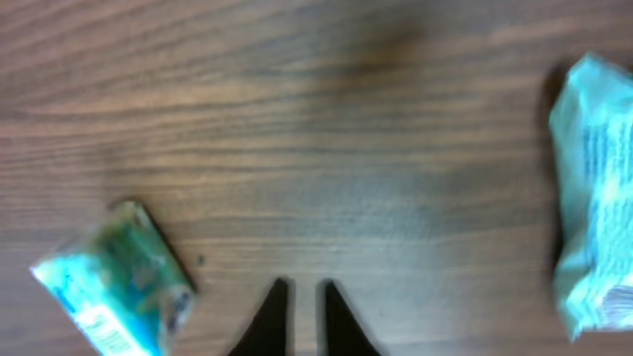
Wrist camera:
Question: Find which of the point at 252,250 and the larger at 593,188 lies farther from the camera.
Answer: the point at 252,250

